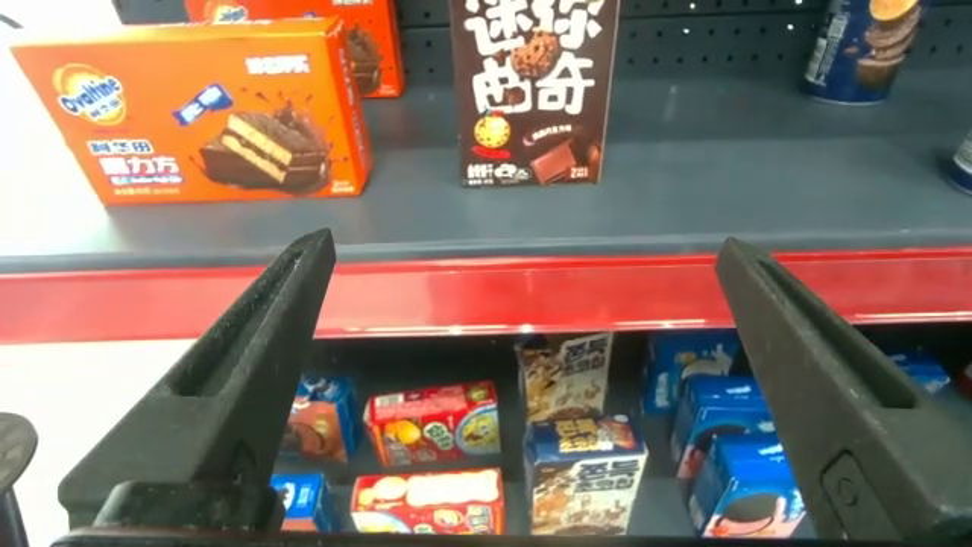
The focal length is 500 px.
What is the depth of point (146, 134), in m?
0.30
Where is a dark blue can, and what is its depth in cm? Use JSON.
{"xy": [869, 29], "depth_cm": 39.1}
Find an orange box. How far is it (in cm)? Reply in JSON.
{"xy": [204, 111], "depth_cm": 28.7}
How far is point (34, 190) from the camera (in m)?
0.34
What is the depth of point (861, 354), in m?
0.08
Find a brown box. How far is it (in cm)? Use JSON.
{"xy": [532, 46], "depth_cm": 26.8}
